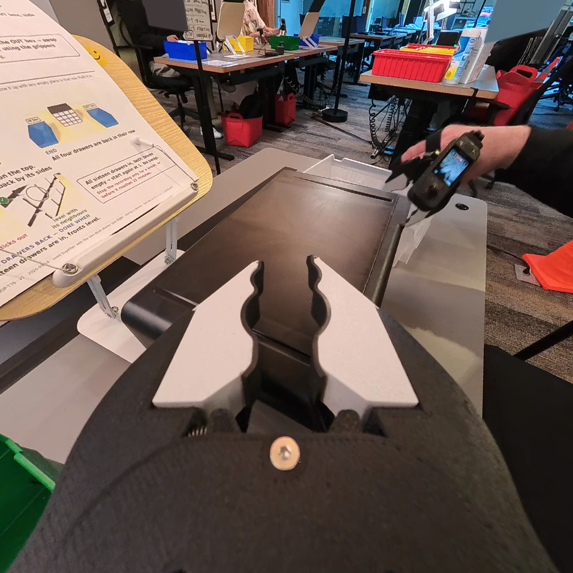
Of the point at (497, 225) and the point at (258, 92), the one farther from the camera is the point at (258, 92).
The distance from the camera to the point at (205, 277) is 18.2 centimeters.
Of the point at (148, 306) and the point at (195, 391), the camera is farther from the point at (148, 306).
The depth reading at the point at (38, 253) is 23.4 centimeters.
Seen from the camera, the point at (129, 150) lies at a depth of 31.7 centimeters.
